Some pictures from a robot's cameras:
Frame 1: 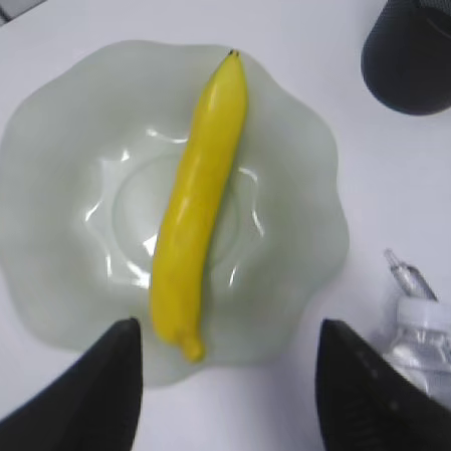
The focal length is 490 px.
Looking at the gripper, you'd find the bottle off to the right in this shot.
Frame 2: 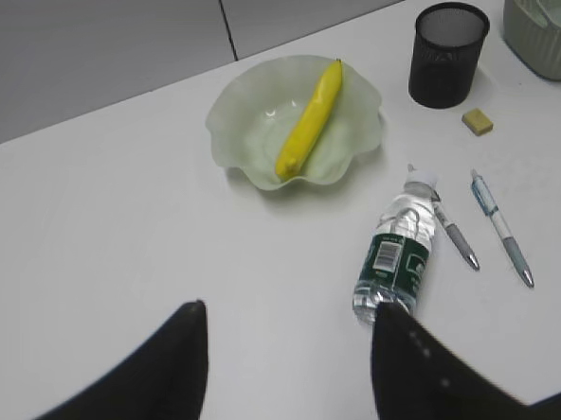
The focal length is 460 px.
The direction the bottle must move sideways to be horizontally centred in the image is left.
